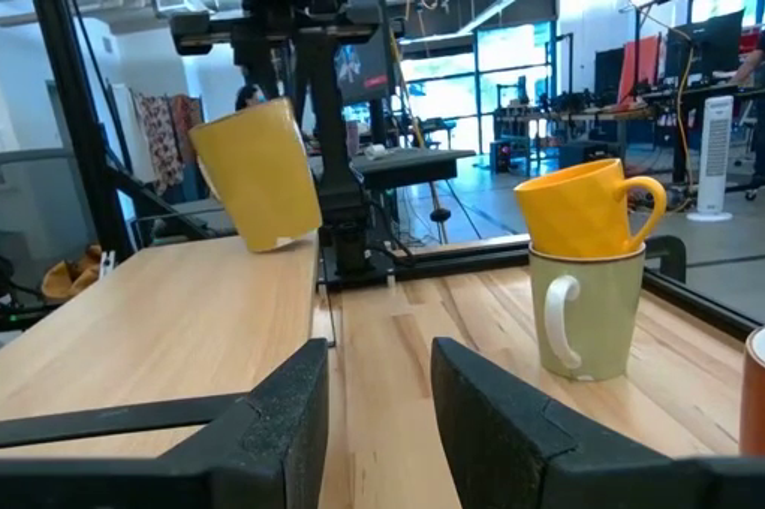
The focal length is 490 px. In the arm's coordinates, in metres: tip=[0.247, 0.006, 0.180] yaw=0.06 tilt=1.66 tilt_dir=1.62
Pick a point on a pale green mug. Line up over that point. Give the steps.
Pale green mug: pixel (583, 313)
Spot straight below the gripper: below the picture
Offset right in the picture ≈ 0.185 m
Offset up in the picture ≈ 0.293 m
Picture right, in the arm's axes = (cos(yaw), sin(yaw)) = (cos(0.06), sin(0.06)) = (0.998, 0.060)
Picture up, in the arm's axes = (-sin(yaw), cos(yaw)) = (-0.060, 0.998)
Move = offset right · picture right + offset up · picture up = 0.185 · (0.998, 0.060) + 0.293 · (-0.060, 0.998) = (0.167, 0.304) m
Goal = tip + move = (0.247, 0.006) + (0.167, 0.304) = (0.414, 0.310) m
Length of the move = √(0.167² + 0.304²) = 0.347 m
Lined up to begin with (within 0.02 m)? 0.347 ≥ 0.02, so no
